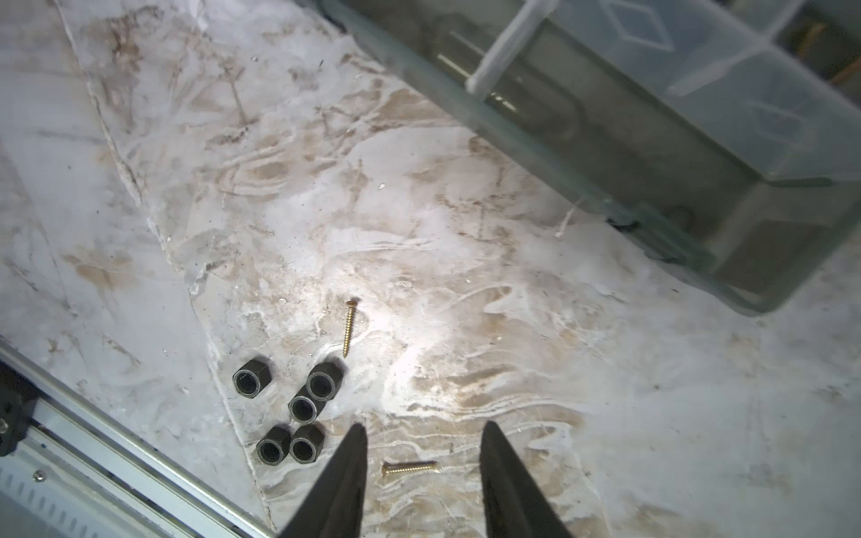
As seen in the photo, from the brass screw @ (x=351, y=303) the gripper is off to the right.
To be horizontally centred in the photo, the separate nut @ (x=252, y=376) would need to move right.
